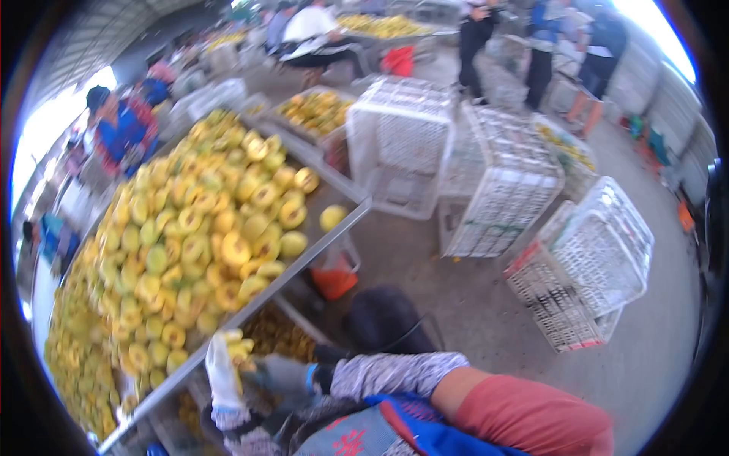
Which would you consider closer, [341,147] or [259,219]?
[259,219]

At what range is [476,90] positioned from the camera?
1.302 metres

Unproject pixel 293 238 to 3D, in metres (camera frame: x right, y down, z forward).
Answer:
(-0.178, 0.047, 0.534)

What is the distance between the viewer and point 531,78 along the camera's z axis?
1.132 meters

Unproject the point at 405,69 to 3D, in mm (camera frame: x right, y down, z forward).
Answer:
(315, -1254, 1656)

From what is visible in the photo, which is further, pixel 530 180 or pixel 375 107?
pixel 375 107

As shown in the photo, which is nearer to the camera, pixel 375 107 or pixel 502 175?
pixel 502 175

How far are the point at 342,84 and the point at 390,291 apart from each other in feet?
6.085

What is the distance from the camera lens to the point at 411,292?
2.785 ft

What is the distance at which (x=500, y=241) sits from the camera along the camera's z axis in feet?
2.485

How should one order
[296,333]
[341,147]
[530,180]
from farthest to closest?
[341,147]
[296,333]
[530,180]

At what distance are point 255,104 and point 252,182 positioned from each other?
3.171 feet

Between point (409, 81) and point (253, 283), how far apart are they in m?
0.829

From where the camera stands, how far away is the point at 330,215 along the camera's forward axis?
54.4 cm

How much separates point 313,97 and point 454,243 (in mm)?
983

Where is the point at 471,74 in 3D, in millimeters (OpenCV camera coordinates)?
(731, -1024, 1300)

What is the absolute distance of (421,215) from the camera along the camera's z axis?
99.9 cm

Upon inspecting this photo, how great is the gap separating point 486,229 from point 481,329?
0.372 meters

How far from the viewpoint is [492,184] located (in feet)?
1.756

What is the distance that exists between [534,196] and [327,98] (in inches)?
41.02

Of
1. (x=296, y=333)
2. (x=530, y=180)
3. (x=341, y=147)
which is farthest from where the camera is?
(x=341, y=147)

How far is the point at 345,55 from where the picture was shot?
148.8cm

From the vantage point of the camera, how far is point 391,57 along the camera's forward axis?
62.38 inches
